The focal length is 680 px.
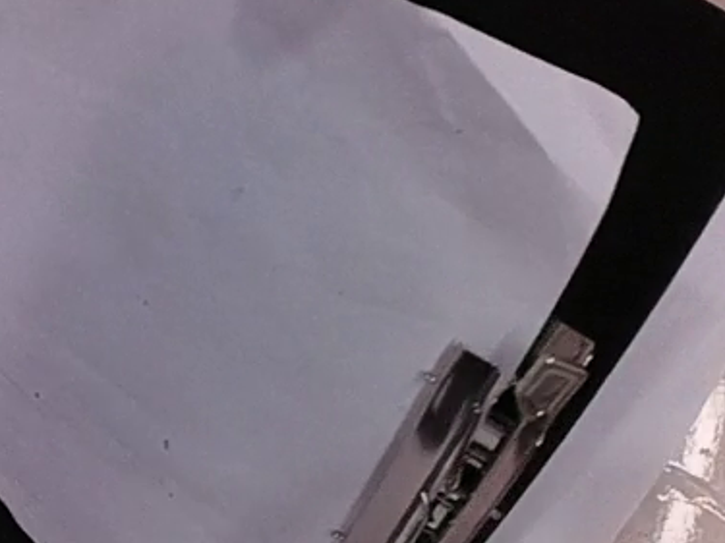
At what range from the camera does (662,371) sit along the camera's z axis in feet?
0.773

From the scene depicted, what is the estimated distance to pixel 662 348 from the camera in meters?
0.239

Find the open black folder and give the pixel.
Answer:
(698, 130)

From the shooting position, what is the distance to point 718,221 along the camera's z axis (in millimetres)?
261

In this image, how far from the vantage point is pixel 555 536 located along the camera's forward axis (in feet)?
0.699

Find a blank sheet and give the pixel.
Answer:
(196,246)

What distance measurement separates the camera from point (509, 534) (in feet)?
0.705

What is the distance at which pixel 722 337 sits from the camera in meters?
0.239

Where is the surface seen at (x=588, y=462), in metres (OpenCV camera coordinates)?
(0.079, 0.067, 0.223)

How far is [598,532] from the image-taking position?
212 millimetres

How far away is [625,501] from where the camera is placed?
21.6 centimetres
